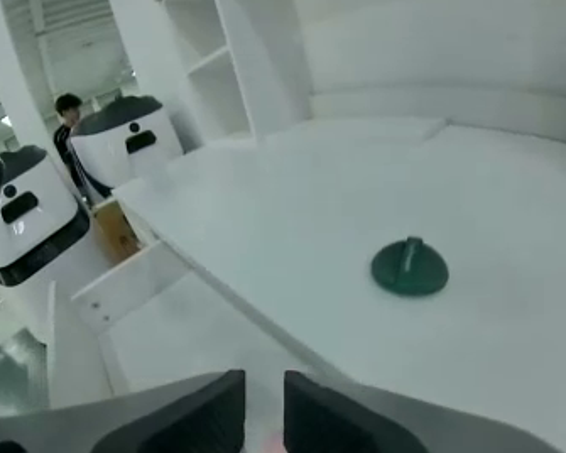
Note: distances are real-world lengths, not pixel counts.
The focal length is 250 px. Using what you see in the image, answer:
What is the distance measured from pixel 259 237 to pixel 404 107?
52.8 cm

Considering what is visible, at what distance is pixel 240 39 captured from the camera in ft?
1.80

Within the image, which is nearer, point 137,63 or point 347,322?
point 347,322

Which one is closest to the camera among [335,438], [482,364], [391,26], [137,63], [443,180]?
[335,438]

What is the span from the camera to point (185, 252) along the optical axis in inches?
10.72

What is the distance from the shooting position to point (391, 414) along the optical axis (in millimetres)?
63

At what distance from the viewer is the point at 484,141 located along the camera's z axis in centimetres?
39.0

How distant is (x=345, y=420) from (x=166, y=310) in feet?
1.28

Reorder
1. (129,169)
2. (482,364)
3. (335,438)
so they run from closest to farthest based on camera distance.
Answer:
(335,438) → (482,364) → (129,169)

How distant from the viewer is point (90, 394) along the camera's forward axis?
204mm

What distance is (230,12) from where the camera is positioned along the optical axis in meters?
0.51

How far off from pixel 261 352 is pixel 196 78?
0.82 meters

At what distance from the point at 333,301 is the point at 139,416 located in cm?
14.1

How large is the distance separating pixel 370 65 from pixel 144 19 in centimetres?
143.4

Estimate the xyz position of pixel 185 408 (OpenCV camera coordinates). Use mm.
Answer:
(-30, 56, 64)

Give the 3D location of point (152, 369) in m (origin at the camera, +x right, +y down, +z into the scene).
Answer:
(-0.174, 0.192, 0.287)

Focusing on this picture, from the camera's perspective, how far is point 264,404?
233mm

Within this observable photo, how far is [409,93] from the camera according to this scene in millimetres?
538

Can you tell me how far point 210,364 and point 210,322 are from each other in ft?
0.23

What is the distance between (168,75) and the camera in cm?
128.3

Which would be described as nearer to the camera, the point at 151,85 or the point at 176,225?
the point at 176,225

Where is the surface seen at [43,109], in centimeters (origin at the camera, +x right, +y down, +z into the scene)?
(-446.2, -233.7, 345.3)

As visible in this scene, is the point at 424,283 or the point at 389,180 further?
the point at 389,180
